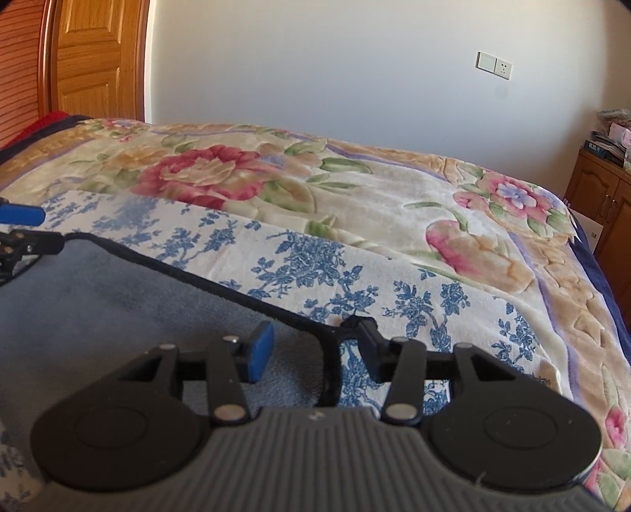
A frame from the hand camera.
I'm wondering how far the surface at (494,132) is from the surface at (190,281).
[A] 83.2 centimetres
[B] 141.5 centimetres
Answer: B
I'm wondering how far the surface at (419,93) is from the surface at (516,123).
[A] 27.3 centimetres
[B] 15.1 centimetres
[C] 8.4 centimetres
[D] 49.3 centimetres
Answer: D
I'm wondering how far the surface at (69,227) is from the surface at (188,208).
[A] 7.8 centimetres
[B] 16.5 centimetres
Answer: B
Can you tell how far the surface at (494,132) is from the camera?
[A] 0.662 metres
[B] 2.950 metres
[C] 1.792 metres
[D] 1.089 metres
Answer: D
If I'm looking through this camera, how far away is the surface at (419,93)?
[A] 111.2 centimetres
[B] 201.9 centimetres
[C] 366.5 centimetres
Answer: A
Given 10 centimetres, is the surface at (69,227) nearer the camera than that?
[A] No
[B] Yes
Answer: A
